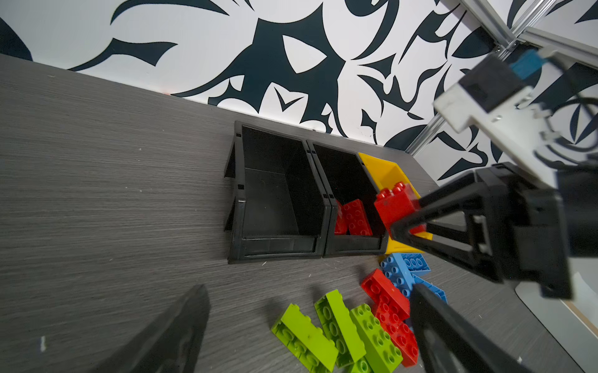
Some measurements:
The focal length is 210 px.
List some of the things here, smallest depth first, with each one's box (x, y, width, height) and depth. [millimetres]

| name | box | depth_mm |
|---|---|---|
| green toy brick | [272, 304, 66, 69] | 208 |
| green toy brick | [350, 304, 53, 69] | 224 |
| green toy brick | [314, 290, 52, 78] | 232 |
| blue toy brick | [380, 253, 35, 45] | 331 |
| black plastic bin | [225, 122, 106, 141] | 347 |
| blue toy brick | [400, 253, 31, 23] | 358 |
| black plastic bin | [307, 140, 81, 116] | 426 |
| yellow plastic bin | [359, 153, 74, 101] | 490 |

